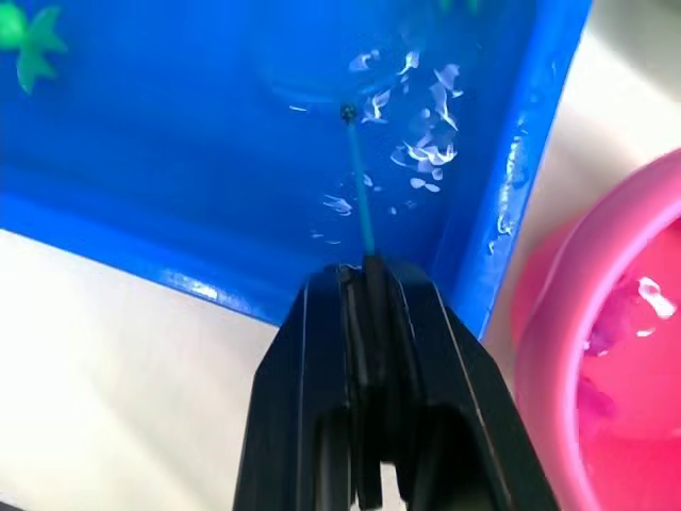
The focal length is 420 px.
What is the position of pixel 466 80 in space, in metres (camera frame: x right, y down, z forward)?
(0.045, -0.062, 0.150)

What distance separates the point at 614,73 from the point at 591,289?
0.12 metres

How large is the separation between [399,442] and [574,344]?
0.171ft

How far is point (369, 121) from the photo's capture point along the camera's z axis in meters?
0.15

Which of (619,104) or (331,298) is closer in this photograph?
(331,298)

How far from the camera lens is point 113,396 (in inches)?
7.80

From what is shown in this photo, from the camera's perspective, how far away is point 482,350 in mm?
64

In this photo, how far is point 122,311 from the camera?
196 millimetres

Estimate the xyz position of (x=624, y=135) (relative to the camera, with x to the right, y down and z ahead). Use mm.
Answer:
(115, -47, 166)

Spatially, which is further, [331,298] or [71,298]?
[71,298]

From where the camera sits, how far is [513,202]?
3.85 inches

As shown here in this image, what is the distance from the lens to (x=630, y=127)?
0.546 ft

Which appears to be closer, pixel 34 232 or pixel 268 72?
pixel 34 232

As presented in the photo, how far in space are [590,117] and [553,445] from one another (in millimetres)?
132

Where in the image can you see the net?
(358, 180)

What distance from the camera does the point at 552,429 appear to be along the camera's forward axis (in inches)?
3.64

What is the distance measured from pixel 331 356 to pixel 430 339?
1.5 centimetres

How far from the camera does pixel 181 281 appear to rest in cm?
10.7
